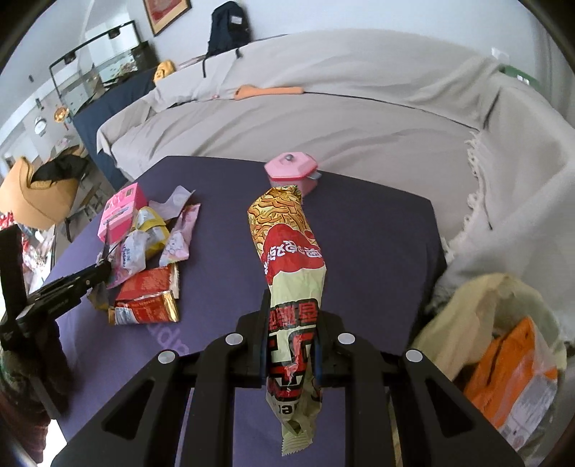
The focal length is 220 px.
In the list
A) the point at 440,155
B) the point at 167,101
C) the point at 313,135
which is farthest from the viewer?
the point at 167,101

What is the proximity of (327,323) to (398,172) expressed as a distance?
0.344m

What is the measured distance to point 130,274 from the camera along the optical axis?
195mm

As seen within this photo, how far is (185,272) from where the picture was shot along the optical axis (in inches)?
8.77

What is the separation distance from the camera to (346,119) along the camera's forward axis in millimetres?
491

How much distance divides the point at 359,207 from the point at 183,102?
1653 millimetres

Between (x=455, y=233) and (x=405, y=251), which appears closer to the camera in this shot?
(x=405, y=251)

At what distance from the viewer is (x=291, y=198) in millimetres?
122

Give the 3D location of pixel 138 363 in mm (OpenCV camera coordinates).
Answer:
(-144, 118, 154)

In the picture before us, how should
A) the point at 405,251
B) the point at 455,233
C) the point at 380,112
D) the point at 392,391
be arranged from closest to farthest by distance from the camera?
1. the point at 392,391
2. the point at 405,251
3. the point at 455,233
4. the point at 380,112

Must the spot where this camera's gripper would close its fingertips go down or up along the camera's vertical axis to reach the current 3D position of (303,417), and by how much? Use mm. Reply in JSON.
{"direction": "down", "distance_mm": 41}

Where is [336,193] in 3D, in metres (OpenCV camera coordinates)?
(0.061, -0.061, 0.272)

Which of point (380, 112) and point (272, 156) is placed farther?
point (380, 112)

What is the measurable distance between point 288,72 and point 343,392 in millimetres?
1023

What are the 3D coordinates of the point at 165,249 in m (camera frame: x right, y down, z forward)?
(-0.140, 0.008, 0.227)

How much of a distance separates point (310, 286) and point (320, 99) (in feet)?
2.428

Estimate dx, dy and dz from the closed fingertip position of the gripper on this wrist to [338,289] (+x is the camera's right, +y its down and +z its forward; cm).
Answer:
(4.2, 0.4, 5.6)

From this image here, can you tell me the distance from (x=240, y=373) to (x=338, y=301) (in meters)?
0.128

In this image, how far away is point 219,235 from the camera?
25.3cm

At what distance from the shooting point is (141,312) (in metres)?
0.170

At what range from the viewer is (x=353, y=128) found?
0.452 meters

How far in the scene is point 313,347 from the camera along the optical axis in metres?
0.077

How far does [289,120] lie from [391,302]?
1.756ft

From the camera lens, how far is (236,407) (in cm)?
12.9

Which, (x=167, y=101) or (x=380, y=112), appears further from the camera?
(x=167, y=101)

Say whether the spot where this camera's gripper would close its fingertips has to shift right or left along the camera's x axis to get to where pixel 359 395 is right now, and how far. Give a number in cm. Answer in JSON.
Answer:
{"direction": "right", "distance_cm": 1.9}

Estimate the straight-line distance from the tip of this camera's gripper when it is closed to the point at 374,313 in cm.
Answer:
8.1
